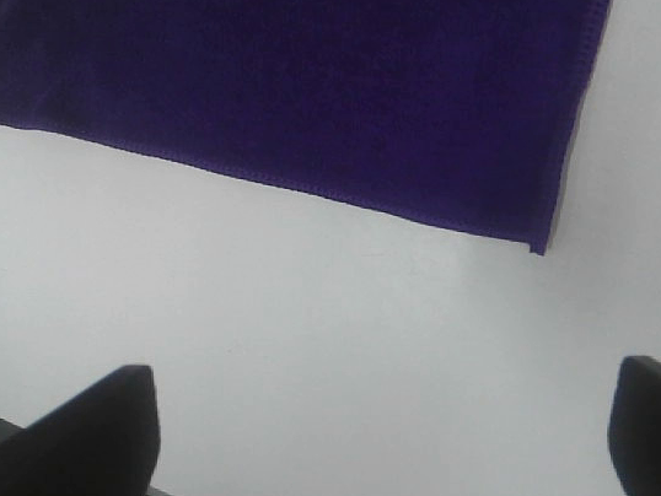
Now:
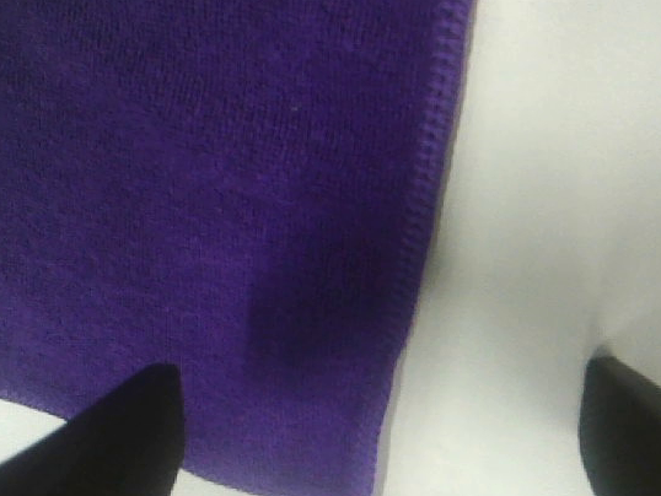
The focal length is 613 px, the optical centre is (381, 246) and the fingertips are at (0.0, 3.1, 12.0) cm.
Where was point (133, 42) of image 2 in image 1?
out of view
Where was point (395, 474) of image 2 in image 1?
[570, 198]
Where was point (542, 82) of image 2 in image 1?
out of view
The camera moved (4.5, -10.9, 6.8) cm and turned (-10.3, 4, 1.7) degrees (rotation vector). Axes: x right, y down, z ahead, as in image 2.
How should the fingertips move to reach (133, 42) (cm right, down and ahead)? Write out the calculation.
Match in image 1: out of view, so can't triangulate
Estimated depth: about 12.1 cm
Right of the camera = (x - centre x) * depth / focal length = (133 - 381) * 12.1 / 613 = -4.9 cm
Down from the camera = (y - centre y) * depth / focal length = (42 - 246) * 12.1 / 613 = -4.0 cm
Offset = (right, down, depth) - fingertips = (-4.9, -4.0, 12.1) - (0.0, 3.1, 12.0) = (-4.9, -7.1, 0.1) cm
Between the fingers? no
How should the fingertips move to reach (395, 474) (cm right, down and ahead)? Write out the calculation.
Match in image 1: (570, 198)
Lens distortion: small
With the camera's turn undone = (570, 198) rotated by (10.3, -4, -1.7) degrees = (526, 81)
Disparity in y = 81 - 474 = -393 px
Pixels from centre = 81 - 246 = -165 px
Depth = (focal length * move down - pixels from centre * move ahead) / disparity = (613 * (-10.9) - (-165) * 6.8) / (-393) = (-6681.7 - (-1122)) / (-393) = -5559.7 / (-393) = 14.1 cm
Right of the camera = (x - centre x) * depth / focal length = (395 - 381) * 14.1 / 613 = 0.3 cm
Down from the camera = (y - centre y) * depth / focal length = (474 - 246) * 14.1 / 613 = 5.2 cm
Offset = (right, down, depth) - fingertips = (0.3, 5.2, 14.1) - (0.0, 3.1, 12.0) = (0.3, 2.1, 2.1) cm
Between the fingers? no
